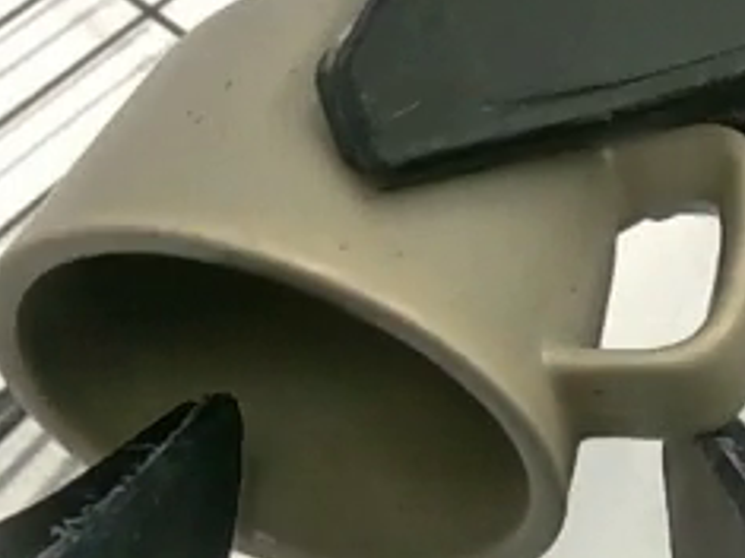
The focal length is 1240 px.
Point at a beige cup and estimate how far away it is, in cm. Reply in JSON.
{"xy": [242, 220], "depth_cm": 11.3}
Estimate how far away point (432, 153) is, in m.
0.12
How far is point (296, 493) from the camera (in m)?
0.16
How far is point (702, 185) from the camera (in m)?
0.14
